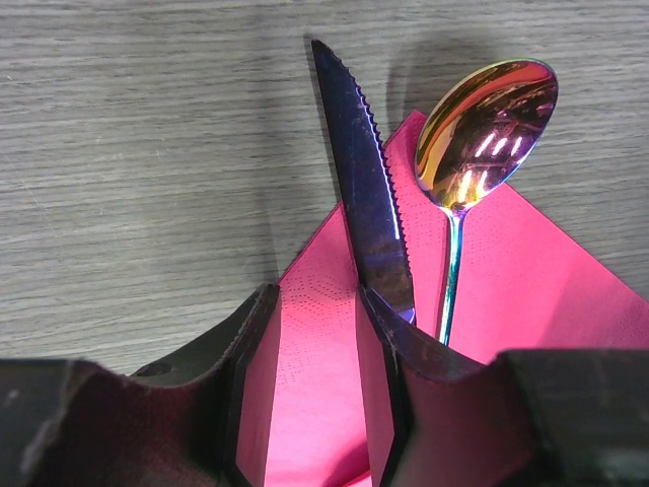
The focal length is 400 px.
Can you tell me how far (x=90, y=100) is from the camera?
110 millimetres

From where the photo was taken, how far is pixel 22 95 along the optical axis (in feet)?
0.35

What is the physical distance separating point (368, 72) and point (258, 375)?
0.09m

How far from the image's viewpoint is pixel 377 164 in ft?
0.42

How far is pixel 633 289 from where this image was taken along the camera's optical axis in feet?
0.58

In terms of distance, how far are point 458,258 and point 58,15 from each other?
14.4 cm

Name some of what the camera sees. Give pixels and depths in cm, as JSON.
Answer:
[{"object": "serrated knife", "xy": [371, 174], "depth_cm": 12.9}, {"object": "napkin", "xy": [537, 295], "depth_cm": 17.1}, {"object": "iridescent spoon", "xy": [487, 117], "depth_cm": 10.6}]

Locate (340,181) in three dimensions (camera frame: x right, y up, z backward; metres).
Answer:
(0.005, 0.021, -0.130)

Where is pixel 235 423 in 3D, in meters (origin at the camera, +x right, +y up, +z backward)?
(-0.017, -0.034, -0.075)

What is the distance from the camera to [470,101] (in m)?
0.10

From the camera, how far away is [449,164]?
0.12m

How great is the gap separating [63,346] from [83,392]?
146 millimetres

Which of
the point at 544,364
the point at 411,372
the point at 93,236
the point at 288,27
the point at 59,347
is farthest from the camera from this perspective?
the point at 59,347

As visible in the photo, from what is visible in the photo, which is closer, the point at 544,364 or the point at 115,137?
the point at 544,364

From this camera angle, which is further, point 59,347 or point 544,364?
point 59,347

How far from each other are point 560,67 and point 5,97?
161 mm

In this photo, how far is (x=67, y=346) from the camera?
0.15m

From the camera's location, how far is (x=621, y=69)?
0.13m
